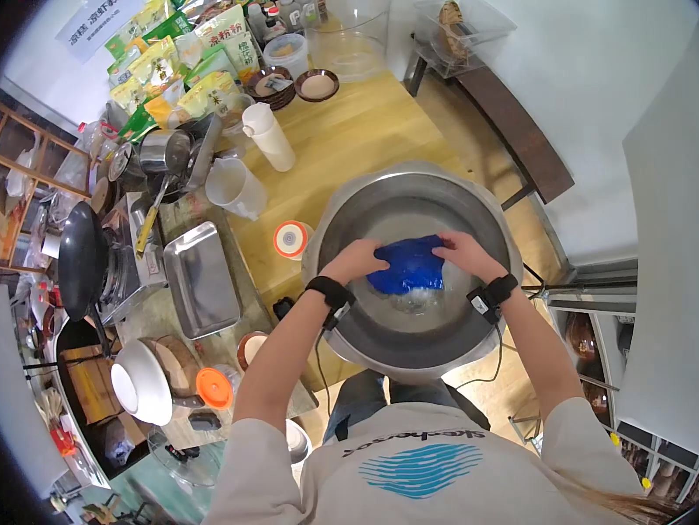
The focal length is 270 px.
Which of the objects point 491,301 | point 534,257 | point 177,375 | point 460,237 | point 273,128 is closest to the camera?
point 491,301

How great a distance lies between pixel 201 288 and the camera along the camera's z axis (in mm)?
777

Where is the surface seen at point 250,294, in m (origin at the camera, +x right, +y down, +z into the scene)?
(-0.233, 0.076, 0.604)

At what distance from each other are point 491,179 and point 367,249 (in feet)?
3.877

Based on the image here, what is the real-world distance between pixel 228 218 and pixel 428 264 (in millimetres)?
492

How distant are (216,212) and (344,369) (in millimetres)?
501

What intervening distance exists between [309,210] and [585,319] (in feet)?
4.386

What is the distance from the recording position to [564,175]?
84.2cm

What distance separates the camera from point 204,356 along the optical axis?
60.5cm

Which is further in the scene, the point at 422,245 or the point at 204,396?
the point at 204,396

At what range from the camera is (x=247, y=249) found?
24.75 inches

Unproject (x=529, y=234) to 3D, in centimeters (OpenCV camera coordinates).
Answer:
(99.8, -15.1, 124.8)

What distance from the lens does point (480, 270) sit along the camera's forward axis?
39.6 centimetres

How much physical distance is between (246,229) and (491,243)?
22.53 inches

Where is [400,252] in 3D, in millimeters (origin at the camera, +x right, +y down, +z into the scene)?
(90, -17, 477)

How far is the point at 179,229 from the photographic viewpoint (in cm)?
63.7

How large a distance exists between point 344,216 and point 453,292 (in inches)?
11.56

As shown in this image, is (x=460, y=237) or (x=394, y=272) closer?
(x=460, y=237)

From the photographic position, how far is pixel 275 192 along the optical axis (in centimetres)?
64.6

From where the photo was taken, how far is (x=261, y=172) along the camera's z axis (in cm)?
66.7

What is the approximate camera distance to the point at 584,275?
101.9 cm

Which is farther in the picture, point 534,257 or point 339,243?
point 534,257

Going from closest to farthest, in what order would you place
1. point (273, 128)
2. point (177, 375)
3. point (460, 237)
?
point (460, 237) < point (273, 128) < point (177, 375)
